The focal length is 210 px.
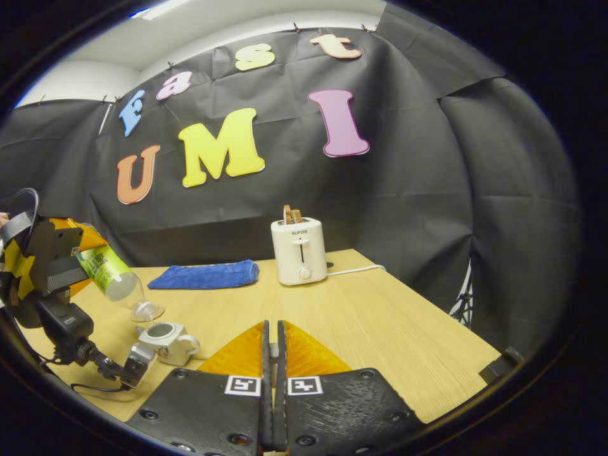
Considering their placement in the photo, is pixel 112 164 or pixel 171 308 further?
pixel 112 164

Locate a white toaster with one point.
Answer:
(299, 250)

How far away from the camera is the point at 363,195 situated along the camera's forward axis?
2.176ft

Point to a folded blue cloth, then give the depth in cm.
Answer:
[206,275], 53.8 cm

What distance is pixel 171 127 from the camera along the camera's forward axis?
0.68 metres

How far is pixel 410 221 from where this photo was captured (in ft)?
2.07

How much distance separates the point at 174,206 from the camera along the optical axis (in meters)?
0.70

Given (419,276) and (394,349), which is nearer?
(394,349)

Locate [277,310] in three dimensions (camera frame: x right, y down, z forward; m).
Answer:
(-0.047, 0.183, 0.361)

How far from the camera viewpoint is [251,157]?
0.67 m

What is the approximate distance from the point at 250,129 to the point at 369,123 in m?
0.44

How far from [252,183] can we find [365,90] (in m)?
0.61

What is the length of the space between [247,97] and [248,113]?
11.0cm

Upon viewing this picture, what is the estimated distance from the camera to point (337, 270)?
1.811ft

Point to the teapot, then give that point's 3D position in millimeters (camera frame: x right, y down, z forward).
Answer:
(167, 338), at (-161, 155, 168)

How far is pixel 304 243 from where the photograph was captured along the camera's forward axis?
45.8 cm

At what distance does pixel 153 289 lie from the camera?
45.0 centimetres

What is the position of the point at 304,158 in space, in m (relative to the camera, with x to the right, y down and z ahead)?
(0.009, -0.265, 0.646)

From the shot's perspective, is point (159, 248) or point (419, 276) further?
point (159, 248)

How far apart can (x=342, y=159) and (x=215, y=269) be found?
1.914 ft
